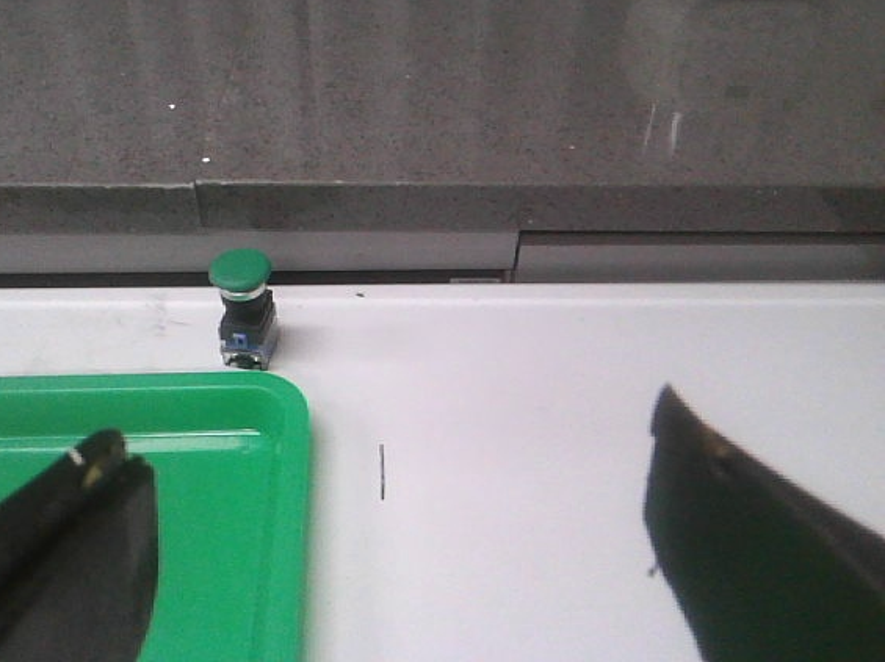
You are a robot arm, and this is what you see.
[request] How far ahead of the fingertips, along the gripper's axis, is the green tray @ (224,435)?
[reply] 12.0 in
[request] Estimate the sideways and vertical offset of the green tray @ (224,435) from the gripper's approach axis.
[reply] 3.9 in left, then 7.4 in down
